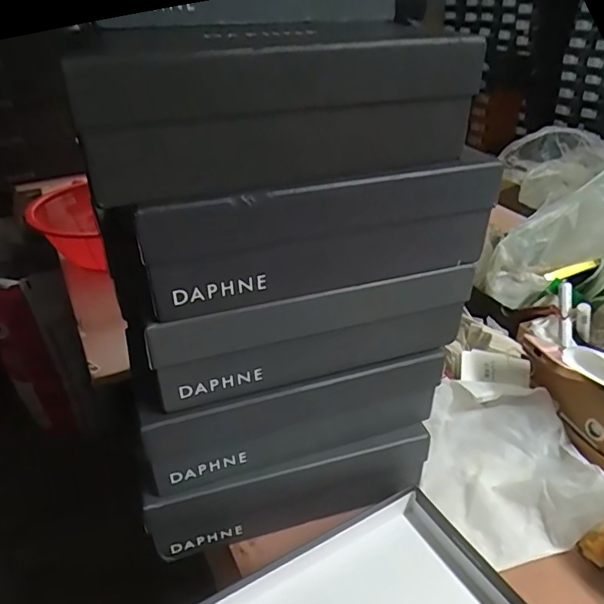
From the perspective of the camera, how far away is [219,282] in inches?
15.67

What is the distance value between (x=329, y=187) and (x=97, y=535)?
1203 mm

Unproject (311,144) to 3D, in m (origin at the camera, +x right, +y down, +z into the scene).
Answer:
(0.007, -0.119, 0.394)

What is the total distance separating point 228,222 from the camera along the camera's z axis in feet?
1.210

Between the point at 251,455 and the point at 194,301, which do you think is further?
the point at 251,455

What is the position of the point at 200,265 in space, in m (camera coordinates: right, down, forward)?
(-0.073, -0.026, 0.375)

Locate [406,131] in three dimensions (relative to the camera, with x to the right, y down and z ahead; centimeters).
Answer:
(8.3, -13.6, 41.8)

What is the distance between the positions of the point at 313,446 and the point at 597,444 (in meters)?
0.338

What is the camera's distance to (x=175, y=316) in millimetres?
414

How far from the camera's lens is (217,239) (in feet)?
1.205

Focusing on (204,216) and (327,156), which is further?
(327,156)

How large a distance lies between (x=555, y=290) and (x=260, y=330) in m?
0.459

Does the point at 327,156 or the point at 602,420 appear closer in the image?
the point at 327,156

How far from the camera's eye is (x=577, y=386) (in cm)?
61.8

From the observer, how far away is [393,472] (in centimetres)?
57.3

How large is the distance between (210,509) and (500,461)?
34.9 centimetres

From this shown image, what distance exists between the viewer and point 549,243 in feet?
2.412

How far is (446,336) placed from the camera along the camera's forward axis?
0.520m

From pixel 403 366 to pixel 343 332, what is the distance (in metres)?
0.089

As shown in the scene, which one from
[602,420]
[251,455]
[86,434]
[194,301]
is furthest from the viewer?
[86,434]

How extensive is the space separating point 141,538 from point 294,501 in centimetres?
87.4

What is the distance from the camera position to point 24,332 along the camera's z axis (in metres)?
1.284

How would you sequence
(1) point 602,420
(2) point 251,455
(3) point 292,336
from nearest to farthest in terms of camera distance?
1. (3) point 292,336
2. (2) point 251,455
3. (1) point 602,420
